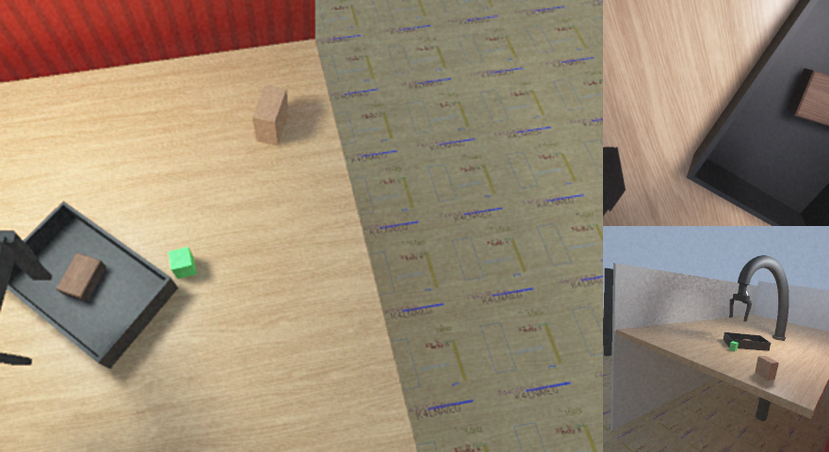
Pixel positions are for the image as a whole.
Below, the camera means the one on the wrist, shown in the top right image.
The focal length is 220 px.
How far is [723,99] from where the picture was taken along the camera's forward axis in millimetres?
229

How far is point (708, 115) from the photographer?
0.235m

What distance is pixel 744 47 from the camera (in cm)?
21.4

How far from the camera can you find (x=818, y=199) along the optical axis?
24.5cm

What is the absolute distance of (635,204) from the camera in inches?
10.63

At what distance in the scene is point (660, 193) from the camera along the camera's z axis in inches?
10.40

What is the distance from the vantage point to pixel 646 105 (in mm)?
235

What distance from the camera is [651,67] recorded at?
22.4 cm

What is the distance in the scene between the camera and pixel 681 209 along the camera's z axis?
0.883 ft
